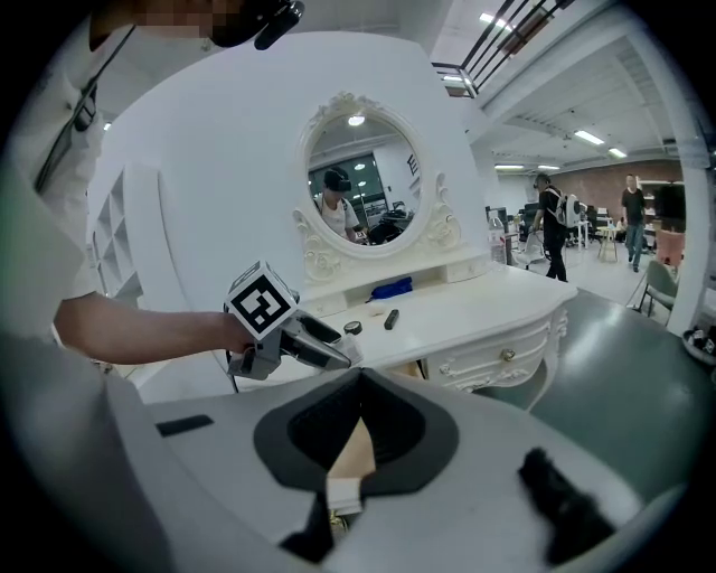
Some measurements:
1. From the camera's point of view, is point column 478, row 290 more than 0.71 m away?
No
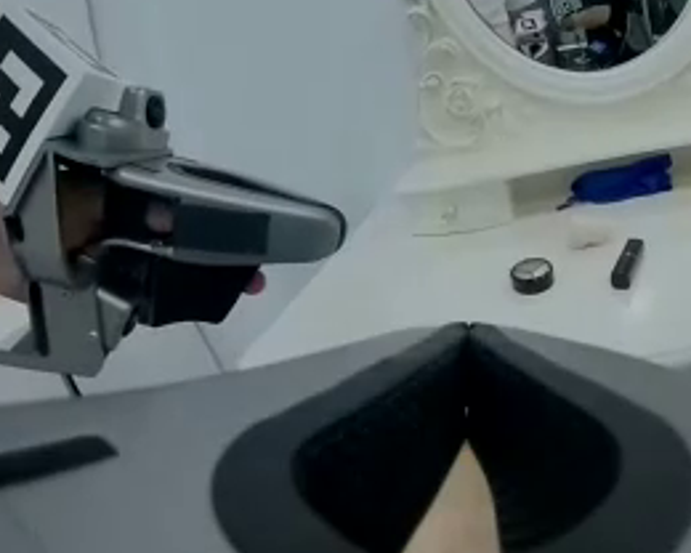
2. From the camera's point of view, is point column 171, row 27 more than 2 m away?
No
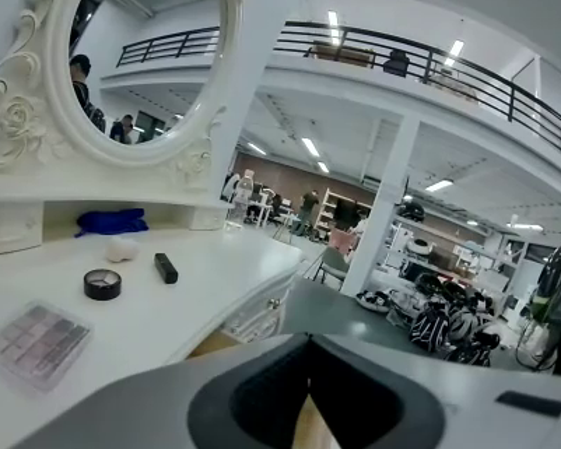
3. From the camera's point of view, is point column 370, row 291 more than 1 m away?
Yes
